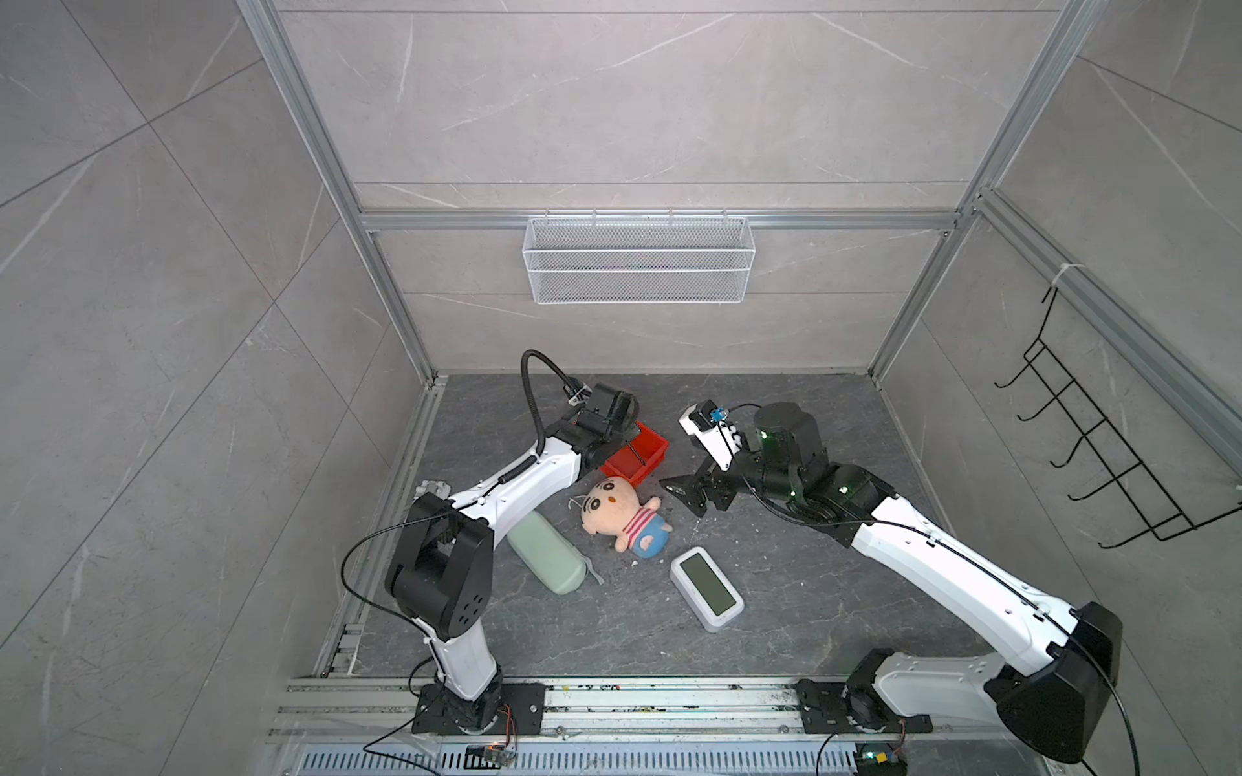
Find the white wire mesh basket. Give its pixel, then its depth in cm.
(695, 265), 90.4 cm
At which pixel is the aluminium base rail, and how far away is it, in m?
(325, 726), 0.740 m
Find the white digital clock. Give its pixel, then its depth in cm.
(716, 602), 81.7 cm
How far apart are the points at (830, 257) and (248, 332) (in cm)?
107.2
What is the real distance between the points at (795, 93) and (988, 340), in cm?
58.9
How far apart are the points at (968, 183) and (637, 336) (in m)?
0.736
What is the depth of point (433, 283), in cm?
107.1
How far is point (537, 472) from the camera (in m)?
0.572
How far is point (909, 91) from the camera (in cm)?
79.2
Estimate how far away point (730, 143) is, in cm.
84.2
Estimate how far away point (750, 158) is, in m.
0.866
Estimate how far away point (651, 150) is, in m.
0.851
